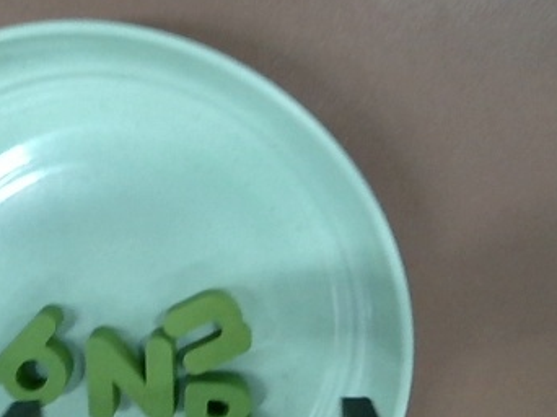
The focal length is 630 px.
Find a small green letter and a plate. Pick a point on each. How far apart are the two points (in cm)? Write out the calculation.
Small green letter: pixel (30, 368), depth ≈ 21.9 cm
Plate: pixel (103, 170), depth ≈ 20.8 cm
Offset in the image plane ≈ 7.4 cm
Depth offset = 21.9 - 20.8 = 1.1 cm
Straight-line distance = sqrt(offset in the image plane^2 + depth offset^2) = sqrt(7.4^2 + 1.1^2) = 7.5 cm
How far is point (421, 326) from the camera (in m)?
0.214
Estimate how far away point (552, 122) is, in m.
0.199
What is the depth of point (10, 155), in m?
0.209
